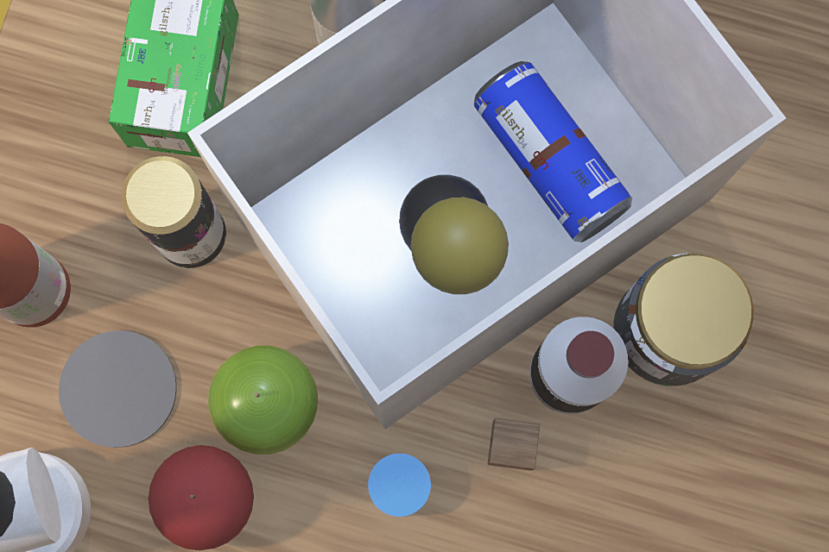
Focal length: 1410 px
### Give me the depth of the coaster at (117, 389). Measure in centimeters.
103.6 centimetres

### Give me the depth of the ball at (459, 246). Measure in centimeters.
93.0 centimetres

### Give me the depth of the can at (174, 211). Measure in centimeters.
92.7 centimetres

### Give me the depth of the spot at (533, 280). Measure in centimeters.
105.2 centimetres

### Give me the depth of the cap at (399, 485). Measure in centimeters.
100.3 centimetres

### Give me the depth of the spot at (612, 264). Measure in centimeters.
101.2 centimetres

